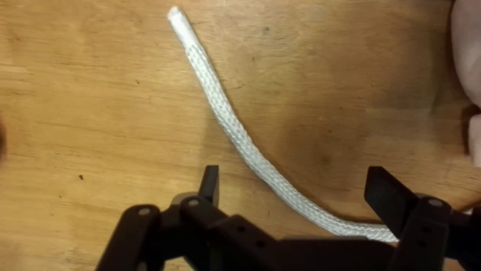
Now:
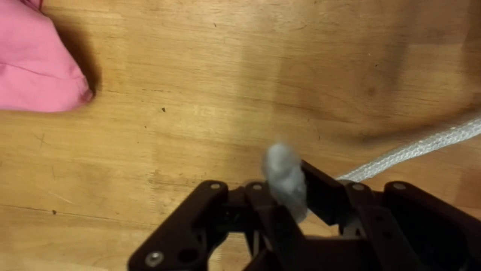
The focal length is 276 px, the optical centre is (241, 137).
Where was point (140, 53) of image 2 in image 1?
[50, 112]
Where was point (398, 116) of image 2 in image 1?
[361, 189]
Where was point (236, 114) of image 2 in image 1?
[168, 184]
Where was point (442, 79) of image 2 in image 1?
[409, 149]
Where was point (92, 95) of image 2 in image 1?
out of view
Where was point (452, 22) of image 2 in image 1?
[414, 84]
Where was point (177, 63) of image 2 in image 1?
[95, 124]
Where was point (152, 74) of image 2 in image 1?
[66, 136]
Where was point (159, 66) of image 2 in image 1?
[73, 127]
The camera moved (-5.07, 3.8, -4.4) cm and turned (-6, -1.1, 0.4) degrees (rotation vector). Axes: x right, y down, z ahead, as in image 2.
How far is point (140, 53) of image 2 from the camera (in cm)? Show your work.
Match in image 1: (50, 112)
Lens distortion: small
Without the rotation = (50, 112) rotated by (6, 1.1, -0.4) degrees = (55, 84)
Shift in x = 55 − 140 = -85 px
Pixels from centre = 55 − 241 = -186 px
Depth = (focal length × move right − pixels from centre × move ahead) / shift = (276 × (-5.07) − (-186) × (-4.4)) / (-85) = (-1399.32 − 818.4) / (-85) = -2217.72 / (-85) = 26.1 cm
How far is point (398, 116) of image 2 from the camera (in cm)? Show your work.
Match in image 1: (361, 189)
Lens distortion: small
Without the rotation = (361, 189) rotated by (6, 1.1, -0.4) degrees = (366, 159)
Shift in y = 159 − 116 = 43 px
Pixels from centre = 159 − 137 = 22 px
Depth = (focal length × move down − pixels from centre × move ahead) / shift = (276 × 3.8 − 22 × (-4.4)) / 43 = (1048.8 − (-96.8)) / 43 = 1145.6 / 43 = 26.6 cm
